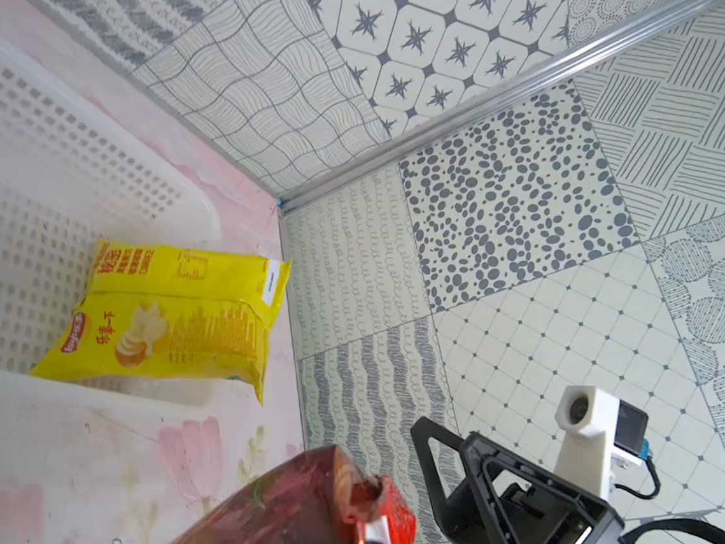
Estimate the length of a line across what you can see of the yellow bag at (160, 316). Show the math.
Actual size ≈ 13.4 cm
Edge pixels: (154, 377), (169, 247)
Apparent size = √((169 - 154)² + (377 - 247)²) = 131 px
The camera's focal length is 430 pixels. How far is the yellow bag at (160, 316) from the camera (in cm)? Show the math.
Depth = focal length × actual size / apparent size = 430 × 13.4 / 131 = 44.0 cm
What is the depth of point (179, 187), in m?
0.50
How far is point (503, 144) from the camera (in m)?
0.80
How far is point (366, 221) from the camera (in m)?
0.90
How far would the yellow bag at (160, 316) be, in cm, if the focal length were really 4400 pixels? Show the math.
Depth = focal length × actual size / apparent size = 4400 × 13.4 / 131 = 450.1 cm
